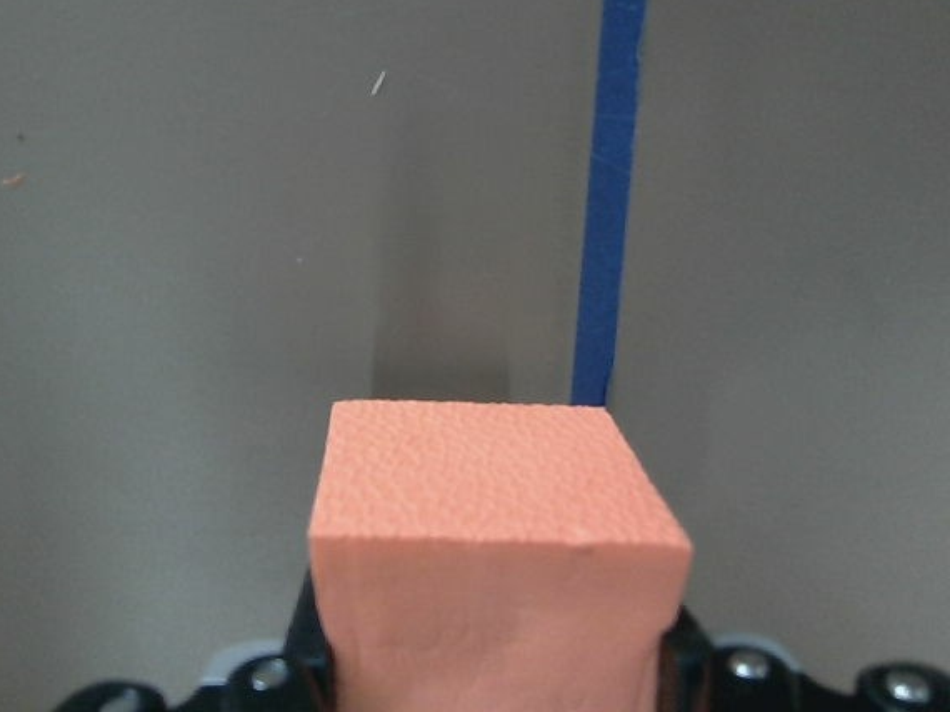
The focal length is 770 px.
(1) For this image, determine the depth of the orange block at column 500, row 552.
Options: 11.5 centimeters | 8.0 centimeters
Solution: 11.5 centimeters
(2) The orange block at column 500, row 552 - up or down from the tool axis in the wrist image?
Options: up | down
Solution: up
